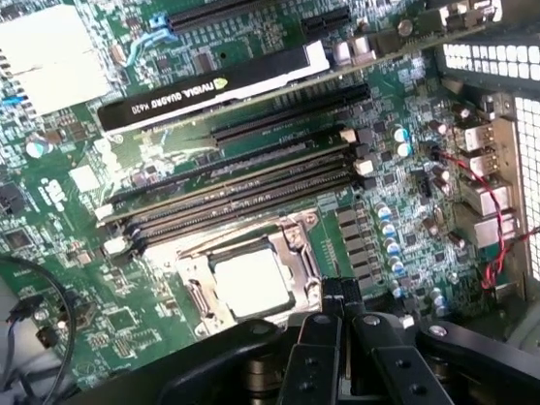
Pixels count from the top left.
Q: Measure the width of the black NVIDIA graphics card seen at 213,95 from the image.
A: 11 millimeters
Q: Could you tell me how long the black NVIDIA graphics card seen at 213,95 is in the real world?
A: 89 millimeters
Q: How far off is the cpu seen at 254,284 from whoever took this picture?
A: 243 millimeters
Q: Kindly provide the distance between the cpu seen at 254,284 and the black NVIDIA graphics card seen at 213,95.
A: 142 millimeters
